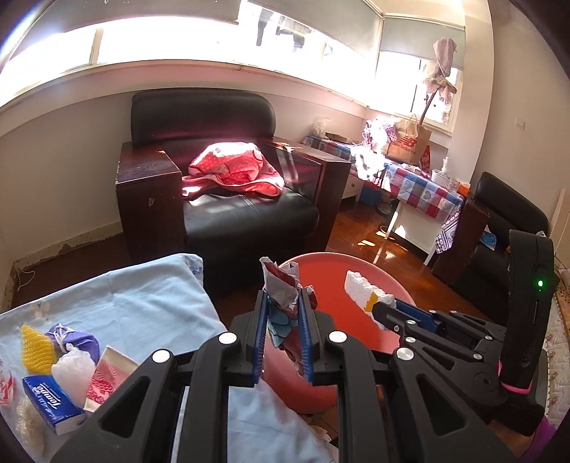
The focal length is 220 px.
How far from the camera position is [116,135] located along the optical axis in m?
0.77

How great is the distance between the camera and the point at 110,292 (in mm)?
239

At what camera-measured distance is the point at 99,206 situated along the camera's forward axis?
900 millimetres

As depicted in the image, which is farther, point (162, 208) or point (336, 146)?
point (336, 146)

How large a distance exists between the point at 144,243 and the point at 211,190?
0.38m

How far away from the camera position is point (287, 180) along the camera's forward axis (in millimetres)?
1014

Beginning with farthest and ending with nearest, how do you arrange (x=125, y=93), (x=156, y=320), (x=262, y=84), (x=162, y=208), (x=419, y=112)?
(x=419, y=112) → (x=262, y=84) → (x=125, y=93) → (x=162, y=208) → (x=156, y=320)

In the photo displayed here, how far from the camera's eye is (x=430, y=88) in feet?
3.60

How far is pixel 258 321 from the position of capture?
9.2 centimetres

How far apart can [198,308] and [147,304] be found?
76 mm

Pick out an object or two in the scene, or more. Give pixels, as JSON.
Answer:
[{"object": "small blue tissue packet", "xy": [53, 404]}]

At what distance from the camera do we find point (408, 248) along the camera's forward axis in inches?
55.53

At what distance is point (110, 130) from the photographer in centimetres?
73.3

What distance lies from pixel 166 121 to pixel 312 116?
47.00 inches

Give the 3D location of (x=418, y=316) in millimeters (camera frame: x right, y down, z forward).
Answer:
(118, 65, 156)

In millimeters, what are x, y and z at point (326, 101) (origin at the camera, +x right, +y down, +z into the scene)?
(354, -1147, 1517)

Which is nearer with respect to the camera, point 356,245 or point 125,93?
point 125,93

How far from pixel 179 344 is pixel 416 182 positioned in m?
1.42
